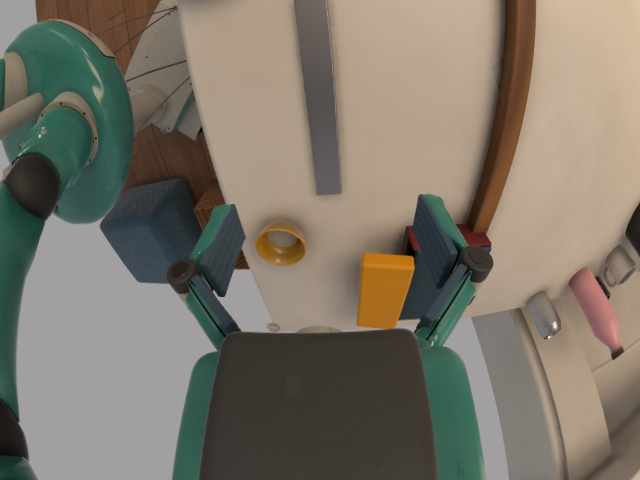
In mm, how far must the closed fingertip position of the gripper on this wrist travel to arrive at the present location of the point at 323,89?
153

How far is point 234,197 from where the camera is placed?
0.306 metres

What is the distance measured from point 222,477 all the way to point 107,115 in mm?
516

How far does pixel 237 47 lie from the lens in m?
0.186

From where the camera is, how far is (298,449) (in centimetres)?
2.4

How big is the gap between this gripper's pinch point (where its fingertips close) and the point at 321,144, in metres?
0.148

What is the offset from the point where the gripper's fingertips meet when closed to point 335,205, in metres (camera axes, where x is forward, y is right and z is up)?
(0.179, 0.015, 0.030)

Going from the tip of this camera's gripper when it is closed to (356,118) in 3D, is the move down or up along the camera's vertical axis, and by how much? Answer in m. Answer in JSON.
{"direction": "up", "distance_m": 0.111}

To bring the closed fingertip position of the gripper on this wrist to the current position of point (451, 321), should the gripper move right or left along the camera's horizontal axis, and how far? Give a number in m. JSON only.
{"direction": "right", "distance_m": 0.042}

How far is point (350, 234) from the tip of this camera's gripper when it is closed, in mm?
214

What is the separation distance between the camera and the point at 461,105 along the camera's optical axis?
0.219 meters

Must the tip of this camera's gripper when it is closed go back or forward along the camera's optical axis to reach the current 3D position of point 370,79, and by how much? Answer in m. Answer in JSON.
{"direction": "forward", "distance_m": 0.075}

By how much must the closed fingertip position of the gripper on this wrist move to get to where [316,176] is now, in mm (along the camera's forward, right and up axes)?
(146, -8, 58)

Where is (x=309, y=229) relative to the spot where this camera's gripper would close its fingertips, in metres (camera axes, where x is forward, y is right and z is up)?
(0.205, -0.018, 0.001)

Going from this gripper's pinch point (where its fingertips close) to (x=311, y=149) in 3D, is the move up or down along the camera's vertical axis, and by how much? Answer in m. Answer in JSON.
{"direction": "up", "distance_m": 0.084}

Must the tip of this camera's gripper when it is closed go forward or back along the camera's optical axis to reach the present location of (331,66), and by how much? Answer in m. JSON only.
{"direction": "forward", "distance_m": 0.063}

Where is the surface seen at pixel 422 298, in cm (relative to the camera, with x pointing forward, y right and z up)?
(36.8, 16.0, -9.1)

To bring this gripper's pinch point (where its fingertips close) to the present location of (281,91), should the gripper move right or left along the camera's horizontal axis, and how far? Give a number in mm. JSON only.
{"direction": "left", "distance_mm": 42}

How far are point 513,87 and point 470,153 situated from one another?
99 millimetres

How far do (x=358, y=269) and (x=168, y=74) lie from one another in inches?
40.94
